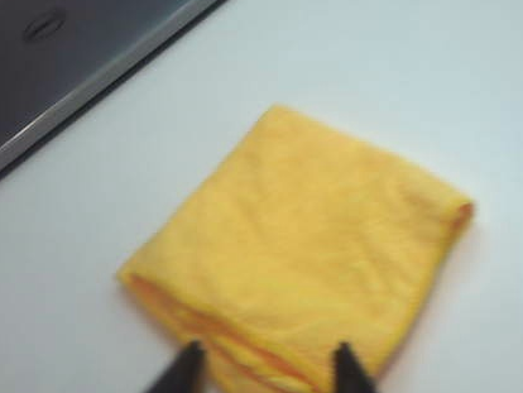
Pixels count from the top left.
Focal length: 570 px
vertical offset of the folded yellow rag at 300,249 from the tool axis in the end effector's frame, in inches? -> down by 5.1
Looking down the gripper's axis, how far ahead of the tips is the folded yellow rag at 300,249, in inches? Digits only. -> 6.6
